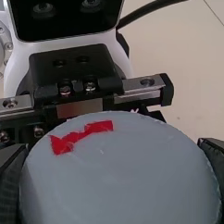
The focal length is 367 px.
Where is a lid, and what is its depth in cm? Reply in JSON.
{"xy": [116, 184], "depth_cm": 8.3}
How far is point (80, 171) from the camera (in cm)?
8.6
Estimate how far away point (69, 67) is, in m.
0.148
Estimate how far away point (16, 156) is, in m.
0.090
